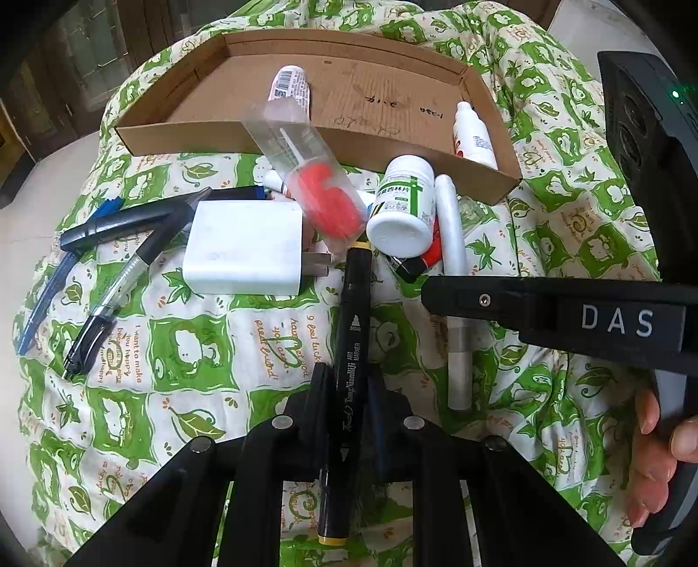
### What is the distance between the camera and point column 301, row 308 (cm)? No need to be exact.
approximately 13cm

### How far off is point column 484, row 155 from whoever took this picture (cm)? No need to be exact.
approximately 15cm

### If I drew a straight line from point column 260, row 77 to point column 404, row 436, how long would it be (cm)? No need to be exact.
approximately 31cm

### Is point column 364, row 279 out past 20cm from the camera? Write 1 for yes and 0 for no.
0

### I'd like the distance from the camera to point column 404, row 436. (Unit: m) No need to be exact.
approximately 0.07m

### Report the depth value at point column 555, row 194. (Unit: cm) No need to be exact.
approximately 15cm

